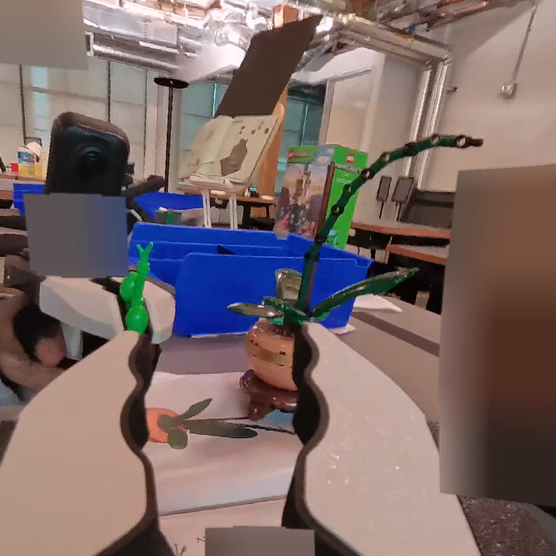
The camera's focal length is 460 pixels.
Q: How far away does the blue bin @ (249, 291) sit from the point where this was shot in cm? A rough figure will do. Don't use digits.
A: Fifty-seven centimetres.
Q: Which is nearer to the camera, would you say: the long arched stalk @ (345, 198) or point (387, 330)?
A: The long arched stalk @ (345, 198).
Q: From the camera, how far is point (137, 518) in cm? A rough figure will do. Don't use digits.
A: Six centimetres.
